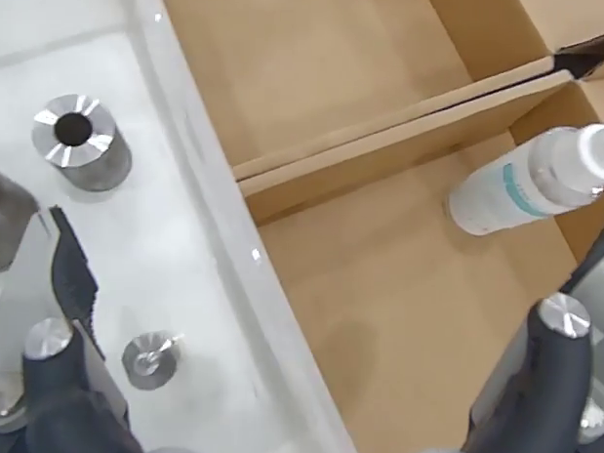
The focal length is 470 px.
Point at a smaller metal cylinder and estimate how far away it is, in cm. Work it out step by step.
Position in the image: (75, 133)
Endpoints: (57, 169), (111, 115)
Apparent size = √((111 − 57)² + (169 − 115)²) = 76 px
Real size ≈ 3.6 cm
Depth = focal length × real size / apparent size = 470 × 3.6 / 76 = 22.3 cm
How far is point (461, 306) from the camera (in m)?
0.289
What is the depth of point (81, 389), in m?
0.076
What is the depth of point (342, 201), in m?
0.294
